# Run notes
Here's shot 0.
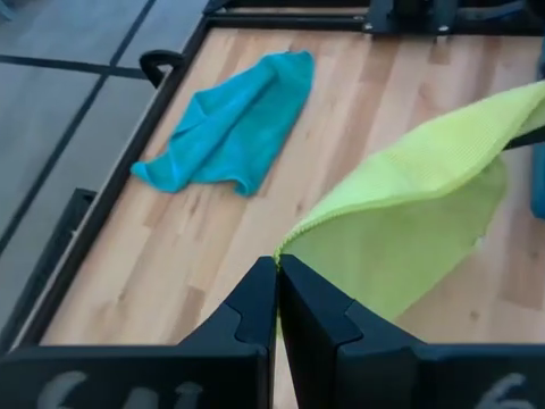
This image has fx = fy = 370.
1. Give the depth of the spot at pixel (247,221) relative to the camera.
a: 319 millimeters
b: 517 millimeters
b
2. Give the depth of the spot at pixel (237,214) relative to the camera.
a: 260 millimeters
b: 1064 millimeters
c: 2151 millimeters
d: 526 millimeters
d
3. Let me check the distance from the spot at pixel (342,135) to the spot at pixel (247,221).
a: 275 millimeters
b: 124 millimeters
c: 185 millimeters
c
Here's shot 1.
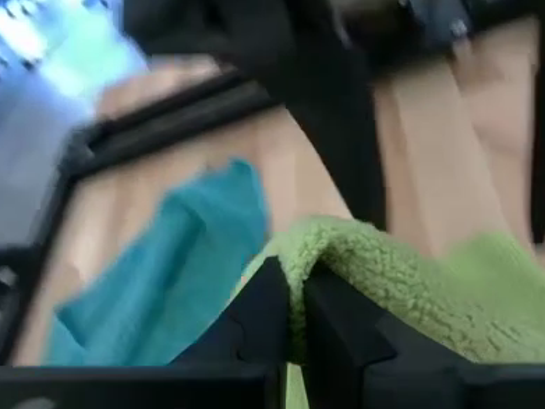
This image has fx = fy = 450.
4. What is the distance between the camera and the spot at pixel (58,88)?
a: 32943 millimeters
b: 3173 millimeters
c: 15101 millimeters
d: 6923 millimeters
b
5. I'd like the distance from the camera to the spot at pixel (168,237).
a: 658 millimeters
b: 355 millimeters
b
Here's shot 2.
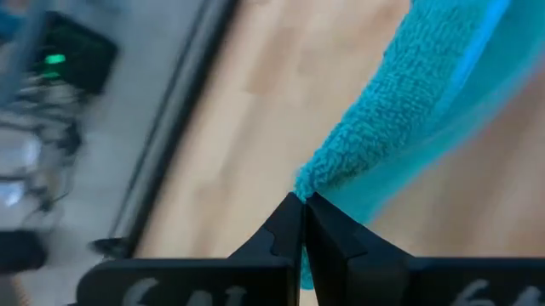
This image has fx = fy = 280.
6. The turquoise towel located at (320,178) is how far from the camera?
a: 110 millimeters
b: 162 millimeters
a
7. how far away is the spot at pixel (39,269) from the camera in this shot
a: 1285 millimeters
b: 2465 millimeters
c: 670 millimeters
b
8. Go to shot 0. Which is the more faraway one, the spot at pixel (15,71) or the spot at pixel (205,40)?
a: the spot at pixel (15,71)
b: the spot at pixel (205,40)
a
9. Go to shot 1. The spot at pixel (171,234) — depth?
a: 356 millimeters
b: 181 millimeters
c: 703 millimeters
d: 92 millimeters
a
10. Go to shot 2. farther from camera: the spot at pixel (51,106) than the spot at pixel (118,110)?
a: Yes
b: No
a
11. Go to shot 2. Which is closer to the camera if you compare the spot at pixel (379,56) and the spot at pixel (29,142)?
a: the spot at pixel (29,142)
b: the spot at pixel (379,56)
b
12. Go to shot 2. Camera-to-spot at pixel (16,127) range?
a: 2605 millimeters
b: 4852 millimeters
a
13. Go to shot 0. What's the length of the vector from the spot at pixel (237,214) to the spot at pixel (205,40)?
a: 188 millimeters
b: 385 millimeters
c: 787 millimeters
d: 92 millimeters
b
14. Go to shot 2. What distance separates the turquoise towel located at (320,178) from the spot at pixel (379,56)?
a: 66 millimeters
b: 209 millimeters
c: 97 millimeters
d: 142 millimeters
b
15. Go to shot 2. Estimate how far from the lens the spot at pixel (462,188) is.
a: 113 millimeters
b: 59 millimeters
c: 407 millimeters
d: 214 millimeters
d
